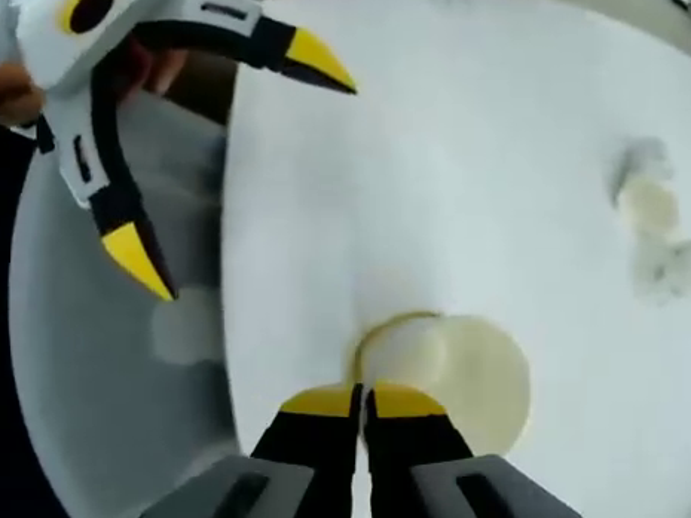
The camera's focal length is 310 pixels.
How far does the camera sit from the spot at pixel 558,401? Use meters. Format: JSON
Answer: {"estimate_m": 0.216}
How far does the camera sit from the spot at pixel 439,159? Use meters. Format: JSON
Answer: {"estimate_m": 0.254}
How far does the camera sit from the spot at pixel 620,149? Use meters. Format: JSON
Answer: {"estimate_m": 0.236}
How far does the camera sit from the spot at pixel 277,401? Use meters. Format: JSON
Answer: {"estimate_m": 0.241}
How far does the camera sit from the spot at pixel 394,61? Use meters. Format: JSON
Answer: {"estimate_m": 0.271}
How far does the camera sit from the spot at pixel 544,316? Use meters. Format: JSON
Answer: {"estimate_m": 0.228}
